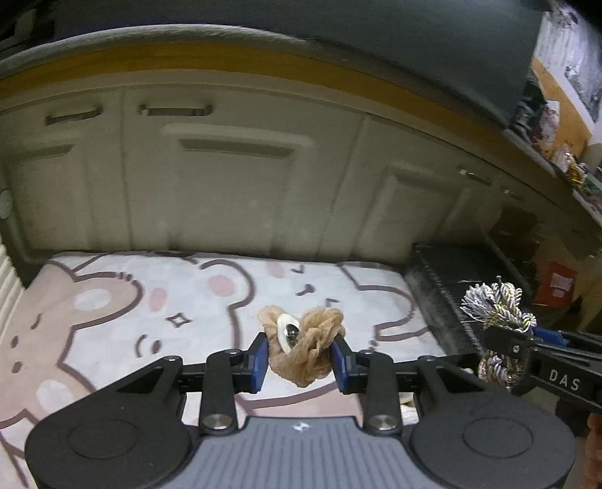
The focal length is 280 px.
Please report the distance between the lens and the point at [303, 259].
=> Its depth is about 54.1 centimetres.
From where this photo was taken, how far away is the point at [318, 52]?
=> It's about 25.6 centimetres away.
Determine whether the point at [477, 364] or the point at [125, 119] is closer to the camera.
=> That would be the point at [125, 119].
